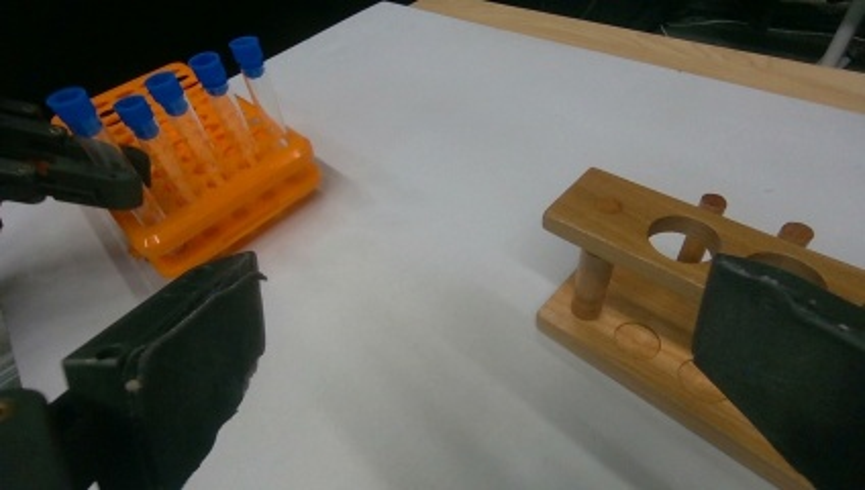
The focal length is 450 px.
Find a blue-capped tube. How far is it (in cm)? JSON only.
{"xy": [133, 109], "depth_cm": 23.0}
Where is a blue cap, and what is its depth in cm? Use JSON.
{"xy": [70, 103], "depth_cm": 20.9}
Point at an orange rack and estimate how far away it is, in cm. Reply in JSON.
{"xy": [247, 194], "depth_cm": 28.1}
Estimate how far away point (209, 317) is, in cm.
6.8
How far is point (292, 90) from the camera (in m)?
0.462
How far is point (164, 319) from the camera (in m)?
0.062
